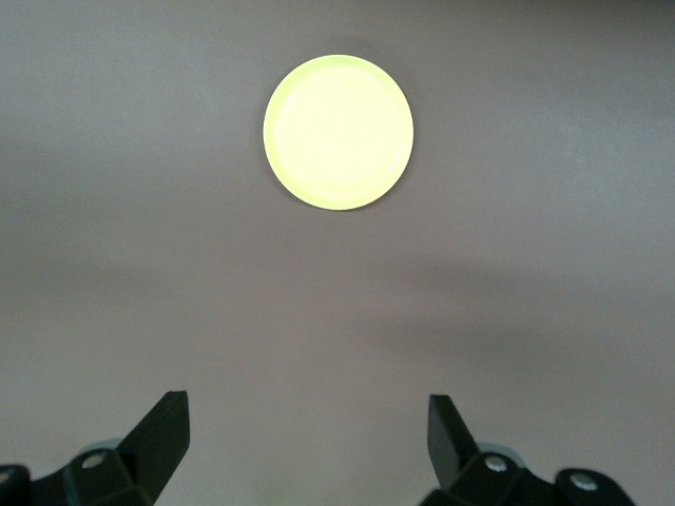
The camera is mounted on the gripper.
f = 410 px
[request] how far forward must the claw go to be level with the yellow plate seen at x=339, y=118
Answer in cm. Use a full sentence.
[reply] Along the tool axis, the yellow plate sits beyond the tool tip by 37.1 centimetres.
[request] Relative to my fingertips, how far to the side is the yellow plate (cm)? Use a full sentence.
[reply] The left-right offset of the yellow plate with respect to the end effector is 1.3 centimetres right.
[request] In the image, to point at the yellow plate, up or down for the end effector? Use a full sentence.
[reply] Seen from the hand camera, aiming at the yellow plate calls for a shift up.
